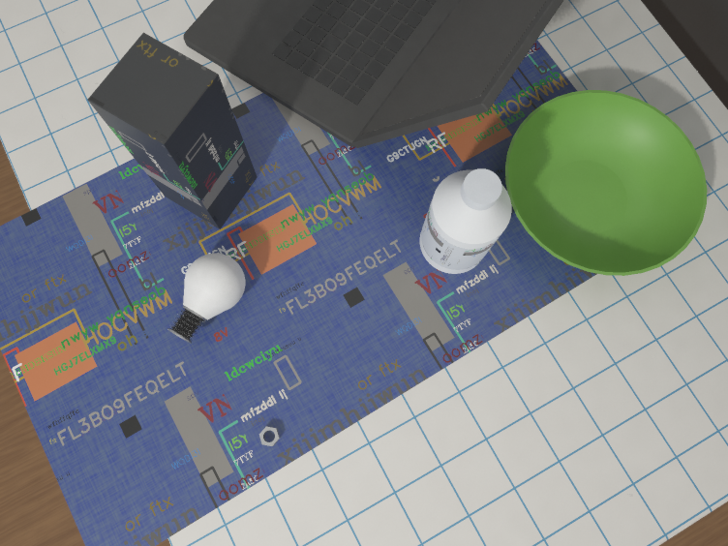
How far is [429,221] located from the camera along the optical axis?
0.514 metres

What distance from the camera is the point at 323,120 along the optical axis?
0.605 meters

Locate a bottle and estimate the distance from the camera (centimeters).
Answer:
(465,220), 47.2 centimeters

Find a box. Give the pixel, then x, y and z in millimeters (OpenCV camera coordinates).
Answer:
(177, 128), at (-133, -103, 413)

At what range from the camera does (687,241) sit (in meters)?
0.540

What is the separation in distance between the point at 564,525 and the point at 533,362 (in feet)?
0.473

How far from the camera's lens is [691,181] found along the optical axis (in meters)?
0.567

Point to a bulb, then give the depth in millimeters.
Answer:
(208, 291), 515 millimeters

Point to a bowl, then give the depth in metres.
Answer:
[606, 182], 0.601 metres

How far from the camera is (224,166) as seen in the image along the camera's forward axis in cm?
51.5

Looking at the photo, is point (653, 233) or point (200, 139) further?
point (653, 233)

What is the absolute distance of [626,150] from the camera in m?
0.603

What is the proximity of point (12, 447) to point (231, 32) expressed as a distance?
4.038 feet

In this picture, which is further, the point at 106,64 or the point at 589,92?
the point at 106,64

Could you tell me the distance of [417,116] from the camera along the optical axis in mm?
497

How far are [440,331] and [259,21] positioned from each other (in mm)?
389

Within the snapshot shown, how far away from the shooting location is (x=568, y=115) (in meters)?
0.594

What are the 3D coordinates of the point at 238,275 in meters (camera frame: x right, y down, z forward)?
(-0.115, 0.002, 0.530)

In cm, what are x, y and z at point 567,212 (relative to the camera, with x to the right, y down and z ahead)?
(20.7, -6.1, 59.2)

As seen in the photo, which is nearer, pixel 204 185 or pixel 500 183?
pixel 500 183

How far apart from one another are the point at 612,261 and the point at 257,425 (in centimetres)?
37.0
